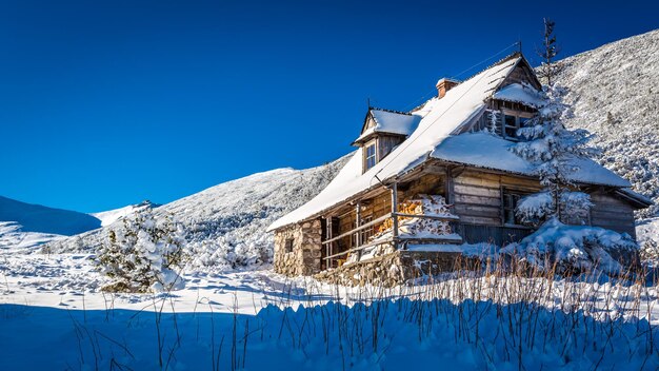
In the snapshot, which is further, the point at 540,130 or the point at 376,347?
the point at 540,130

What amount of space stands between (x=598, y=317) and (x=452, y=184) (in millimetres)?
8994

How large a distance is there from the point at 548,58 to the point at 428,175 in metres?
5.45

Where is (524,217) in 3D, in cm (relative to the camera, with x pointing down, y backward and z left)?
(103, -1515, -628)

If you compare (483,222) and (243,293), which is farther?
(483,222)

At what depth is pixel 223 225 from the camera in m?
49.0

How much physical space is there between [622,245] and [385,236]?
21.6 feet

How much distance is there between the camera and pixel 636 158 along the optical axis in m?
32.5

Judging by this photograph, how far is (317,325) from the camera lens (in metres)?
5.87

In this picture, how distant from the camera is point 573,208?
632 inches

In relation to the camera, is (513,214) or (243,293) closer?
(243,293)

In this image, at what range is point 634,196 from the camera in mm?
17906

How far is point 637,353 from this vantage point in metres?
5.29

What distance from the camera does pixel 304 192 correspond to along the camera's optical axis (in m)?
51.1

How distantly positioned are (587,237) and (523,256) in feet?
6.34

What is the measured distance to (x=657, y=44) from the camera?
5488 cm

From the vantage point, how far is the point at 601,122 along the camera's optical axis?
144 feet

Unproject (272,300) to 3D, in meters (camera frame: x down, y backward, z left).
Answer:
(2.02, -8.24, 1.00)

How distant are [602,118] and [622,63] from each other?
1521 centimetres

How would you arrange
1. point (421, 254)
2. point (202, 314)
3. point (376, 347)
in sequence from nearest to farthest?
point (376, 347), point (202, 314), point (421, 254)

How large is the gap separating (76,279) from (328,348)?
14338 millimetres

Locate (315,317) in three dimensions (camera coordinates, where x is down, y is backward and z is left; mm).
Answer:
(1721, -6141, 185)

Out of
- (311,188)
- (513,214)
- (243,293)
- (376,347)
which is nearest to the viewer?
(376,347)
